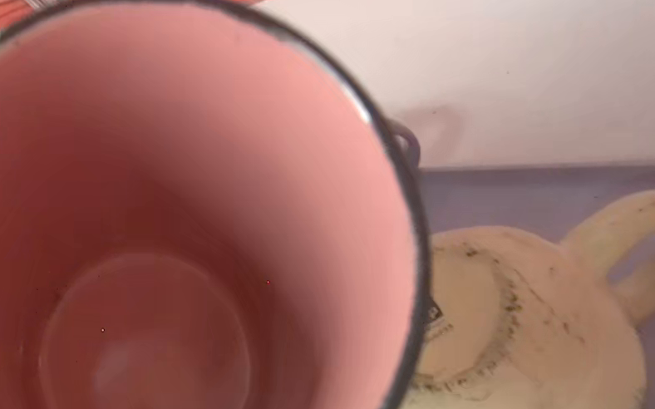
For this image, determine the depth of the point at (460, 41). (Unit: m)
Approximately 0.432 metres.

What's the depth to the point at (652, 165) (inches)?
Approximately 12.4 inches.

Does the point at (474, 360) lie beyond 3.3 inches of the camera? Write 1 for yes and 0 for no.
1

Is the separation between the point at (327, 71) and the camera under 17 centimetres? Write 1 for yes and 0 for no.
1

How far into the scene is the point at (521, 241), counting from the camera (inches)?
Approximately 9.0 inches.

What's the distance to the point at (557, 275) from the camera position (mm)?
Approximately 216 millimetres.

